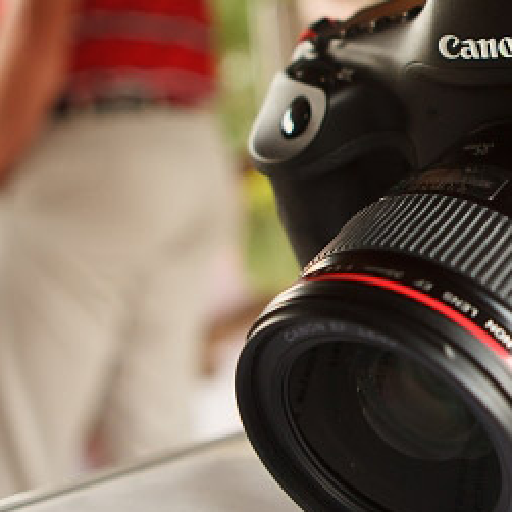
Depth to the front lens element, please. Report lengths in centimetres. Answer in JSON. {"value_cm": 41.8}
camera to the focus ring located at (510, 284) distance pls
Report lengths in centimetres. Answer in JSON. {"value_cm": 38.0}
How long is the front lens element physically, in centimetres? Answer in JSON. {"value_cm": 6.0}
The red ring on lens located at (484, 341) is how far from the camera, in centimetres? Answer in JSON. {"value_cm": 36.2}
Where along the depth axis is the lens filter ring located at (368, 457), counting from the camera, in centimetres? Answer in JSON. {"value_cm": 41.3}
